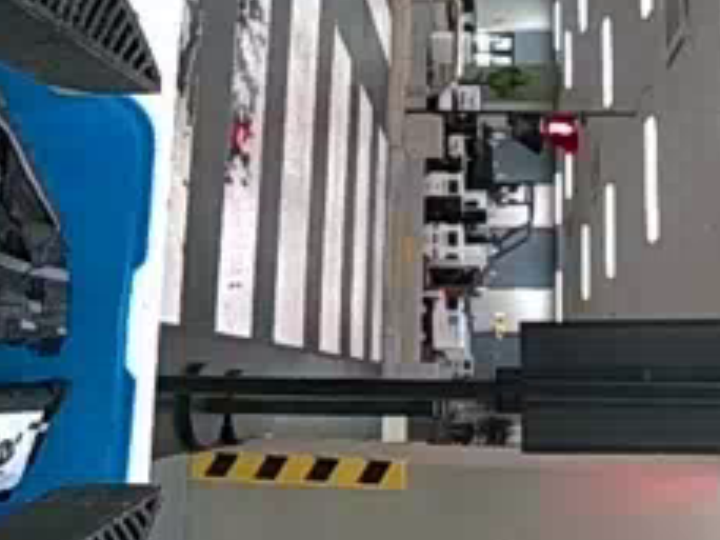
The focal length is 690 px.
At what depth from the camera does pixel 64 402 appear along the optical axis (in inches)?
20.08

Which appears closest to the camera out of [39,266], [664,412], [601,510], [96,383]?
[39,266]

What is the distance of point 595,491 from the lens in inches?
89.31

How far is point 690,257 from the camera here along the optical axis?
5366 mm

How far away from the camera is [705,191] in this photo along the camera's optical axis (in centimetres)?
503.0

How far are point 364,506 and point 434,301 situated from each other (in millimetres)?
6076

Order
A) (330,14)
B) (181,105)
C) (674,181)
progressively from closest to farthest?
(181,105), (330,14), (674,181)

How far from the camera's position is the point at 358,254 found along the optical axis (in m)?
5.58

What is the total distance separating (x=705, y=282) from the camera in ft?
16.40

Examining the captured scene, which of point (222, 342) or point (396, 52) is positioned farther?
point (396, 52)

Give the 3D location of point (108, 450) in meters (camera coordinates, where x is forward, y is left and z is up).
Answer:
(0.505, 0.180, -0.130)

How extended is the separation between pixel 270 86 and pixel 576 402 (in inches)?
92.52

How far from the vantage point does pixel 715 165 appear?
4825mm

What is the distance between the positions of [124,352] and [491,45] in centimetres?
783.1

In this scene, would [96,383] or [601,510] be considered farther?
[601,510]

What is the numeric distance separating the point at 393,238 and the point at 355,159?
2.14 meters

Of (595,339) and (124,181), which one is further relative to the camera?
(595,339)

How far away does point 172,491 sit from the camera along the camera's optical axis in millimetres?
2406

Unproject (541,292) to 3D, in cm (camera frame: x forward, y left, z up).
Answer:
(816.9, -220.4, -27.0)

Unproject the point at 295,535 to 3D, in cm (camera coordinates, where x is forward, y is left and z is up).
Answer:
(243.9, 22.7, -94.5)

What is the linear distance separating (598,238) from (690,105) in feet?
7.24

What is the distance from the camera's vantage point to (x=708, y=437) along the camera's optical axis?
1.66 m

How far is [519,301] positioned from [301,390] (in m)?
6.79
